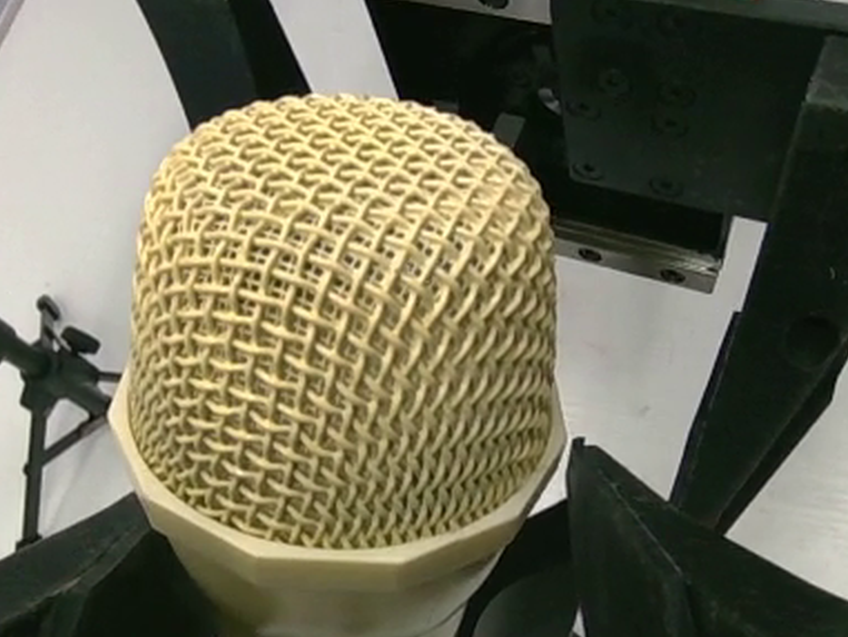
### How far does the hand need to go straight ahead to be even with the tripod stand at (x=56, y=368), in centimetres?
Roughly 21.6 centimetres ahead of the tips.

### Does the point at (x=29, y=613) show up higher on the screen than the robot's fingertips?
No.

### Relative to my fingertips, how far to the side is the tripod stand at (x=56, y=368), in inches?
Looks like 7.9 inches to the left.

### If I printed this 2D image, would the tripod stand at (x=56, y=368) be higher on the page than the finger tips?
Yes.

